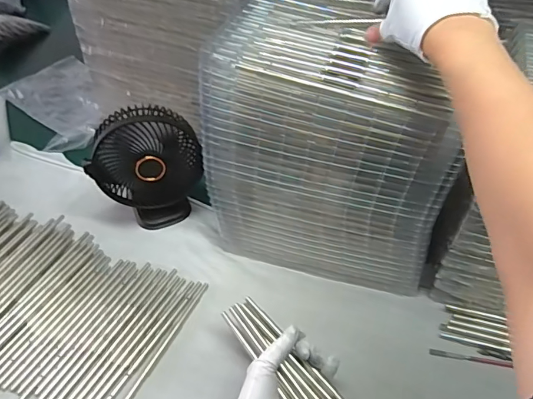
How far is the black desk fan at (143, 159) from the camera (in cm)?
61.2
